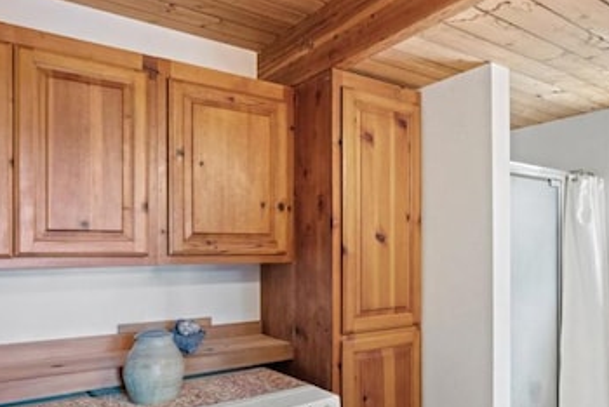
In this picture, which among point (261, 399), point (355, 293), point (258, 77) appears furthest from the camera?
point (258, 77)

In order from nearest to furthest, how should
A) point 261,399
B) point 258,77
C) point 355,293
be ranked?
point 261,399 → point 355,293 → point 258,77

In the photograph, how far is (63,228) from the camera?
5.28ft

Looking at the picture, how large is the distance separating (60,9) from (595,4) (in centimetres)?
190

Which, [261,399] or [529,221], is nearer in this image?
[261,399]

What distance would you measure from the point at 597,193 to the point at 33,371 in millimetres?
2568

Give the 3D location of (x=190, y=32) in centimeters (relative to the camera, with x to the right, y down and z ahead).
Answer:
(-48, -73, 219)

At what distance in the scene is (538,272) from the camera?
215 cm

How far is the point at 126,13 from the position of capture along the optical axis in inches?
80.3

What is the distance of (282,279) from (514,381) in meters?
1.16

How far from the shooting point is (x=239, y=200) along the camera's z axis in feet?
6.31

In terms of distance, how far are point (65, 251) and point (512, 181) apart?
5.99 ft

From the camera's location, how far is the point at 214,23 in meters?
2.08

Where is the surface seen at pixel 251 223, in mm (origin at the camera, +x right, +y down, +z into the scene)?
(-208, 92, 1936)

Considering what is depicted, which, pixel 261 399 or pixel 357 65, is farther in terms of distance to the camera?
pixel 357 65

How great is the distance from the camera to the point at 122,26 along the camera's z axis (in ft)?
6.77

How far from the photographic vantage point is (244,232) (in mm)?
1915

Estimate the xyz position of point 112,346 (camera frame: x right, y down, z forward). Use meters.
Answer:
(-0.73, 0.56, 1.81)

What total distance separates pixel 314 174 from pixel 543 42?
1.00 meters

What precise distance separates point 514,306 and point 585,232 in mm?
567

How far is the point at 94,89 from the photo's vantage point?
1719 millimetres

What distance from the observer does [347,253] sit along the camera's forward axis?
6.06 feet

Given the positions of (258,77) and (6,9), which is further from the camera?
(258,77)
